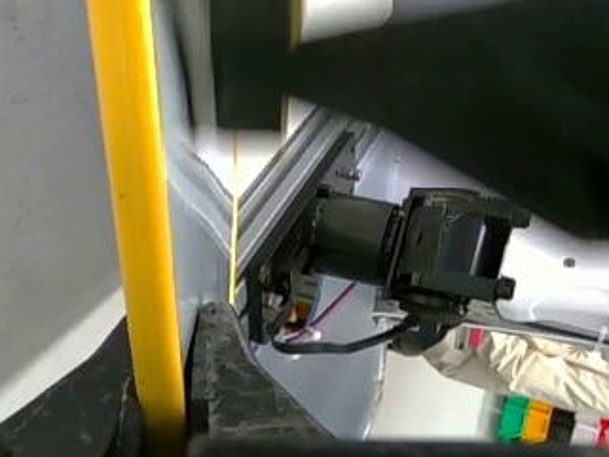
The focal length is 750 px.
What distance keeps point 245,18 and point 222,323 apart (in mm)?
54

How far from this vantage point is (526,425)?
275.8cm

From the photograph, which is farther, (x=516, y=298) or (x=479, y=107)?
(x=516, y=298)

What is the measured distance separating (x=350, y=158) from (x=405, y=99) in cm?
51.0

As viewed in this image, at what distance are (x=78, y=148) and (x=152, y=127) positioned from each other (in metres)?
0.21

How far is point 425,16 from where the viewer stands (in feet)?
0.32

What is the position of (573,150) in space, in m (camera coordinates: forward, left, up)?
(0.116, -0.039, 0.012)

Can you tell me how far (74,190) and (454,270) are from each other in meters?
0.28

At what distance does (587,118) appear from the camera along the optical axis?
0.11 meters

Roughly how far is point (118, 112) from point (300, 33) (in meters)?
0.03

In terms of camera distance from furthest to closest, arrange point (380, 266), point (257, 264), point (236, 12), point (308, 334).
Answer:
point (308, 334) → point (380, 266) → point (257, 264) → point (236, 12)

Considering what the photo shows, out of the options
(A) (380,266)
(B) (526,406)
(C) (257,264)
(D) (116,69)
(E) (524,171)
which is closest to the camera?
(D) (116,69)

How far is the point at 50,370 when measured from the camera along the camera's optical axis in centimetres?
28.3

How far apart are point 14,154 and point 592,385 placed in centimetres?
183.7

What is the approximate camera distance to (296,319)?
0.57 meters

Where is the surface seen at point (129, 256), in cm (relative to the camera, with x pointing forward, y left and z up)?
(8.1, 1.9, -0.3)

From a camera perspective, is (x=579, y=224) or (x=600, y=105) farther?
(x=579, y=224)

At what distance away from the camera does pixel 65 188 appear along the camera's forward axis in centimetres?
26.9

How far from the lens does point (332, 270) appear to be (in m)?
0.55

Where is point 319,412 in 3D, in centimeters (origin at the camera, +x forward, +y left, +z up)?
(76.3, -1.4, -18.7)

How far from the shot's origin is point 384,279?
53.1cm

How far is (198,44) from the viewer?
0.320 ft

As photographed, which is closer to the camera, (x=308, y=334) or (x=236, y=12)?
(x=236, y=12)
